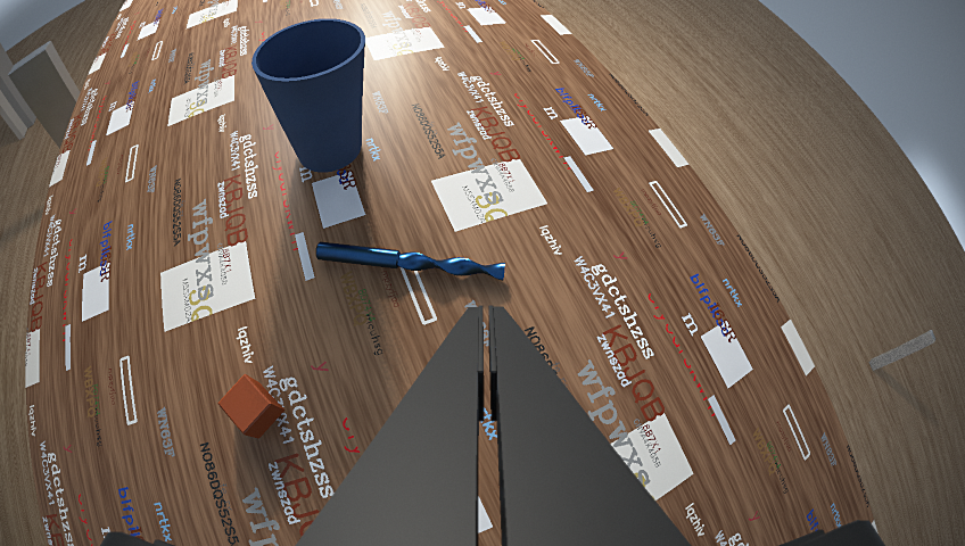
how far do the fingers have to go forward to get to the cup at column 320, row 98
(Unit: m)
0.139 m
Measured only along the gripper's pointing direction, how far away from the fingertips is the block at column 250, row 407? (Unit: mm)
34 mm
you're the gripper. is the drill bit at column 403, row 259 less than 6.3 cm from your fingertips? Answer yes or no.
no
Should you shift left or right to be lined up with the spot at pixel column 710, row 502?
right
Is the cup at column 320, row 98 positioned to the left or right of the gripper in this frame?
left
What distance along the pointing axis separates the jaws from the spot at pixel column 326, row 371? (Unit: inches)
3.0 in
